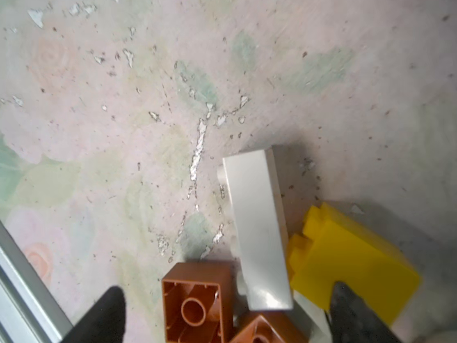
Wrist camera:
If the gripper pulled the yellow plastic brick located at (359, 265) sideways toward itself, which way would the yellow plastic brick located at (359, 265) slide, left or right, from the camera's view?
left
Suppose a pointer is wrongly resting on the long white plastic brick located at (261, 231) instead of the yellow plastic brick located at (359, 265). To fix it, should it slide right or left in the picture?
right
